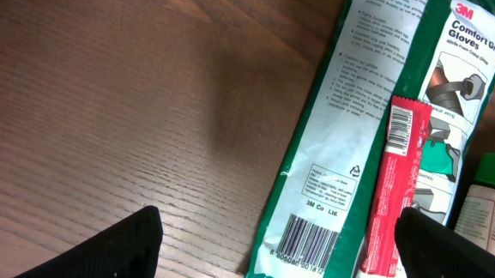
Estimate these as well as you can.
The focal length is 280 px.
(1) will need to grip the black printed barcode at (307,242), how wide is it
Solution: The black printed barcode at (307,242) is approximately 4 centimeters in width.
(2) In this picture, how far from the camera is the red snack bag at (410,111)?
Solution: The image puts the red snack bag at (410,111) at a depth of 20 centimeters.
(3) From this vantage point, how far off is the green pack at (425,30)?
Solution: From the viewpoint of this photo, the green pack at (425,30) is 20 centimeters away.
(4) How far is the black printed barcode at (307,242) from me, looking through this camera?
Solution: In camera coordinates, the black printed barcode at (307,242) has a depth of 19 centimeters.
